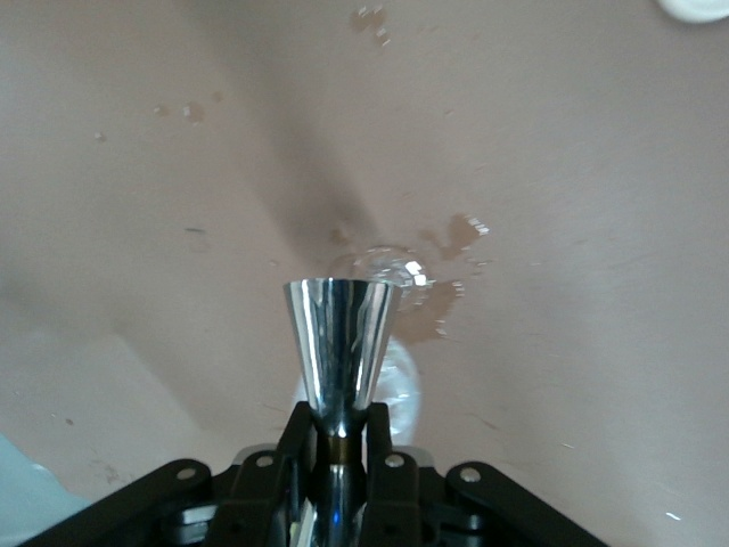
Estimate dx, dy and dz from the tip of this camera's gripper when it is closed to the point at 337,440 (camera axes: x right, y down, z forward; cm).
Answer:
(0.1, -1.1, -2.4)

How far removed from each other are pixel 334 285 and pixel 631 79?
0.885ft

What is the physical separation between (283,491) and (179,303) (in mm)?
396

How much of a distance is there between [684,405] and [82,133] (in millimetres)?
596

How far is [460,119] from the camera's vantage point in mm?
317

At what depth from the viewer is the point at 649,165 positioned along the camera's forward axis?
12.23 inches

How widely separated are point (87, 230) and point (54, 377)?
9.91 inches

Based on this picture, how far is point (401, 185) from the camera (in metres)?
0.35

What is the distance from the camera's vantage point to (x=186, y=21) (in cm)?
31.5

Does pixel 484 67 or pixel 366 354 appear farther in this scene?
pixel 484 67

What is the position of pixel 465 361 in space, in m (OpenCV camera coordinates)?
(0.095, 0.081, 0.431)

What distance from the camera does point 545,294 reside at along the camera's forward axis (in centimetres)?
37.8

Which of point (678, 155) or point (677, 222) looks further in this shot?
point (677, 222)

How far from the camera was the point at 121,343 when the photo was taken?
506 millimetres

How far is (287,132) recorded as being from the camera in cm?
34.5

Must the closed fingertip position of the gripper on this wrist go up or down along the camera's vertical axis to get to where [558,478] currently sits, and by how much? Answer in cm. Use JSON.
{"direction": "down", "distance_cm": 16.2}

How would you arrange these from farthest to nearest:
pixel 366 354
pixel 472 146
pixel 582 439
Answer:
pixel 582 439 → pixel 472 146 → pixel 366 354

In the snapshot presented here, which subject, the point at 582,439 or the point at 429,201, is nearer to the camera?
the point at 429,201

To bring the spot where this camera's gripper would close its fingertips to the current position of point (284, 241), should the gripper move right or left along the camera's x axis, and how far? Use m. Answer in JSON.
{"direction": "left", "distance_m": 0.065}

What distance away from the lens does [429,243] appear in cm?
37.3

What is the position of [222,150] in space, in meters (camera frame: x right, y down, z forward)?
(-0.120, -0.105, 0.363)

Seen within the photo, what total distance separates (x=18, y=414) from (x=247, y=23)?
2.073 feet

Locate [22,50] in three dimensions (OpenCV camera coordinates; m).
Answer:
(-0.275, -0.181, 0.349)

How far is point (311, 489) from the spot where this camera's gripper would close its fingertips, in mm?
30

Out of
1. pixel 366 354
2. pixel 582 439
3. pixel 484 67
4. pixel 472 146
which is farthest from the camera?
pixel 582 439

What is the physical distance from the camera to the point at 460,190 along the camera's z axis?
13.56 inches

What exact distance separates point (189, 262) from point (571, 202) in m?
0.34
